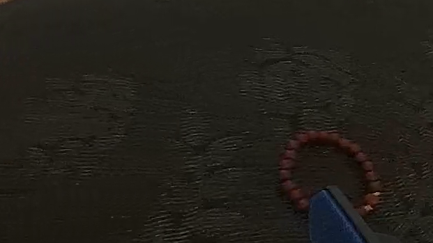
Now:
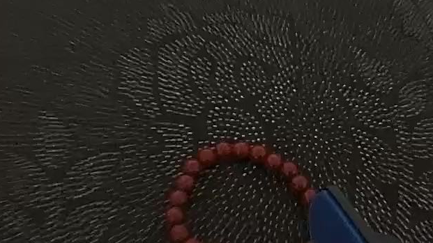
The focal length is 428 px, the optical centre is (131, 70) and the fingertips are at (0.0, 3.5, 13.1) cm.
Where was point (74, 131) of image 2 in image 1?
[211, 121]
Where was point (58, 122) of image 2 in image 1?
[199, 115]
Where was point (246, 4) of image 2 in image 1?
[321, 40]
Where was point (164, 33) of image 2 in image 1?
[266, 58]
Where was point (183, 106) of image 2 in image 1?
[283, 107]
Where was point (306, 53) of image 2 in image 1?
[361, 76]
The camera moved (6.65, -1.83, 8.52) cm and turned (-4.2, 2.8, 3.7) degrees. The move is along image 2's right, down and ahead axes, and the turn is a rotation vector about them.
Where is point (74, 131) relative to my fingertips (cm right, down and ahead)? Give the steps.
Same point in image 1: (211, 121)
Lens distortion: small
Corrected for the turn = (211, 121) rotated by (4.2, -2.8, -3.7) degrees = (191, 85)
Shift in x = 191 - 74 = 117 px
Pixels from centre = 191 - 131 = 60 px
Depth = (focal length * move right - pixels from centre * move ahead) / shift = (428 * 6.65 - 60 * 8.52) / 117 = (2846.2 - 511.2) / 117 = 2335 / 117 = 20.0 cm
Right of the camera = (x - centre x) * depth / focal length = (74 - 131) * 20.0 / 428 = -2.7 cm
Down from the camera = (y - centre y) * depth / focal length = (131 - 70) * 20.0 / 428 = 2.9 cm
From the fingertips = (right, down, depth) - fingertips = (-2.7, 2.9, 20.0) - (0.0, 3.5, 13.1) = (-2.7, -0.6, 6.9) cm
Between the fingers? no
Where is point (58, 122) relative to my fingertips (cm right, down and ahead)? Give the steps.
Same point in image 1: (199, 115)
Lens distortion: small
Corrected for the turn = (199, 115) rotated by (4.2, -2.8, -3.7) degrees = (179, 80)
Shift in x = 179 - 58 = 121 px
Pixels from centre = 179 - 131 = 48 px
Depth = (focal length * move right - pixels from centre * move ahead) / shift = (428 * 6.65 - 48 * 8.52) / 121 = (2846.2 - 408.96) / 121 = 2437.24 / 121 = 20.1 cm
Right of the camera = (x - centre x) * depth / focal length = (58 - 131) * 20.1 / 428 = -3.4 cm
Down from the camera = (y - centre y) * depth / focal length = (122 - 70) * 20.1 / 428 = 2.4 cm
From the fingertips = (right, down, depth) - fingertips = (-3.4, 2.4, 20.1) - (0.0, 3.5, 13.1) = (-3.4, -1.1, 7.0) cm
Between the fingers? no
